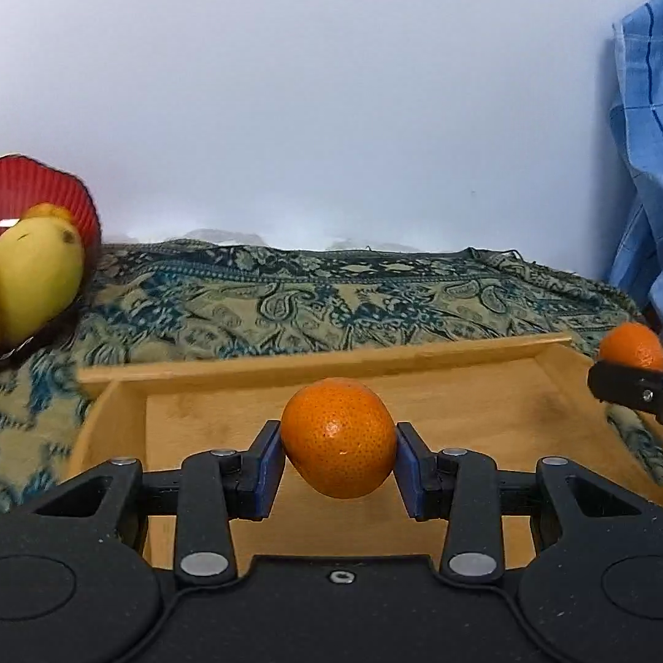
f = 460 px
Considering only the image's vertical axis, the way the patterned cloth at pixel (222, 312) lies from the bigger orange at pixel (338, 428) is up.
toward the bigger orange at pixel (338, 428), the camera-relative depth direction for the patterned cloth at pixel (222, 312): closer
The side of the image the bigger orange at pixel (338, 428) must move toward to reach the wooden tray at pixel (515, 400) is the right.
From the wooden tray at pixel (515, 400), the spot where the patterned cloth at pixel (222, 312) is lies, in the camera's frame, 227 millimeters left, 66 millimeters up and 52 millimeters forward.
